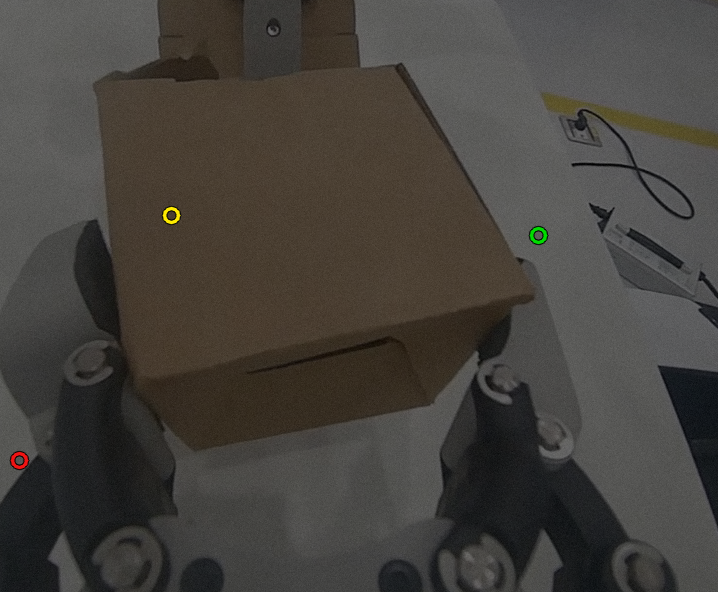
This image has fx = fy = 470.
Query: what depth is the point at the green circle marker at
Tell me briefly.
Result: Around 12.2 in.
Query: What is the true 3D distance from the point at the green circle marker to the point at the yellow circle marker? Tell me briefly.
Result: 10.6 in or so.
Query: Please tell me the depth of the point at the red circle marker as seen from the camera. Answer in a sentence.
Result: I'd say 6.2 in.
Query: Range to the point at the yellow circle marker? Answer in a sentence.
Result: It's about 3.6 in away.
